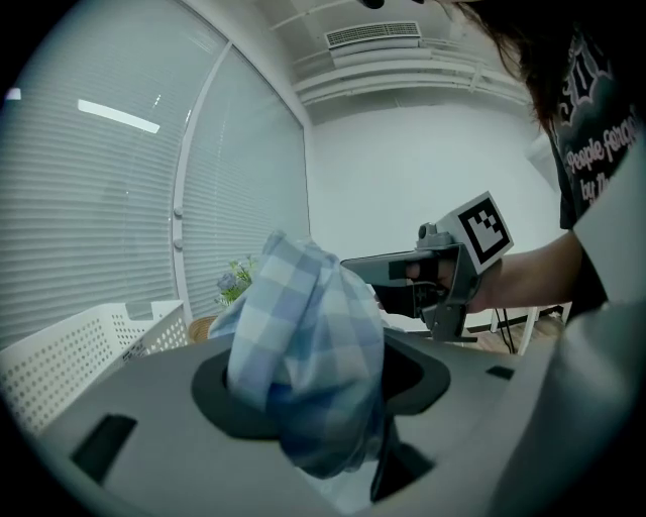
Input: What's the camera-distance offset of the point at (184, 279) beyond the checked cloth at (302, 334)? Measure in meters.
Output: Looks like 0.334 meters.
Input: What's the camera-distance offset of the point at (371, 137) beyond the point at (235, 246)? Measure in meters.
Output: Looks like 0.746 meters.
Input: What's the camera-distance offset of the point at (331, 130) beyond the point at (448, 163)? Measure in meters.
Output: Looks like 0.361 meters.
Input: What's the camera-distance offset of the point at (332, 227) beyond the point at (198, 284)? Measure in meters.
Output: Looks like 0.975 meters.
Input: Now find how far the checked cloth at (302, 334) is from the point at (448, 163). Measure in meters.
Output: Somewhere around 1.970 meters.
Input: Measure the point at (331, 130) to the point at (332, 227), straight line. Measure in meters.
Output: Best guess: 1.237 meters.
